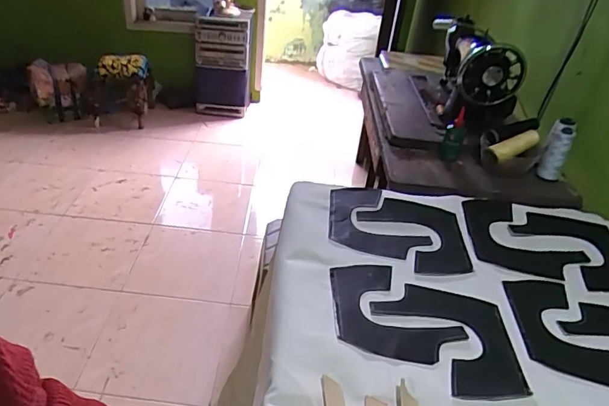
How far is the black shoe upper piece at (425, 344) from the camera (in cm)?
65.3
